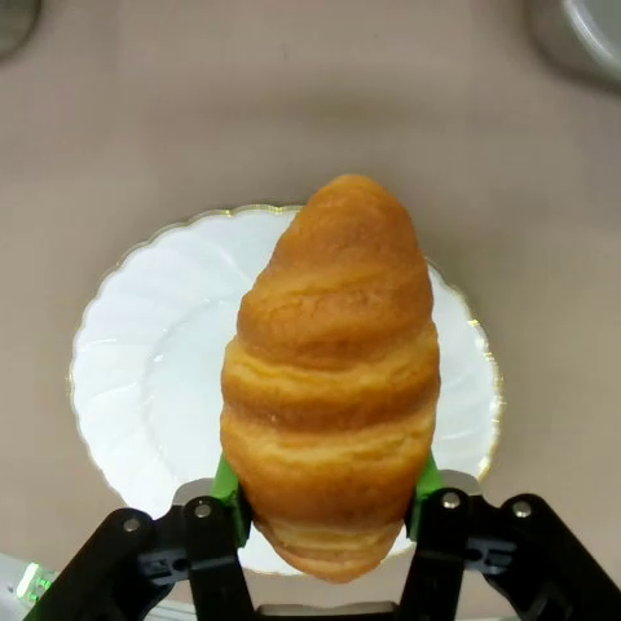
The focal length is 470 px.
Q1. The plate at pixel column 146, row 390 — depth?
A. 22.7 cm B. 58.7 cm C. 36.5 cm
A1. A. 22.7 cm

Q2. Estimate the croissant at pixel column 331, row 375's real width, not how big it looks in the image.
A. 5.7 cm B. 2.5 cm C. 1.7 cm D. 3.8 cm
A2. A. 5.7 cm

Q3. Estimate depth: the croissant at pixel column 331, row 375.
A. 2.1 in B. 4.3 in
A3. B. 4.3 in

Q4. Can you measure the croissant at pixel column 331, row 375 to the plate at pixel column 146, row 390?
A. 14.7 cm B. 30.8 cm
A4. A. 14.7 cm

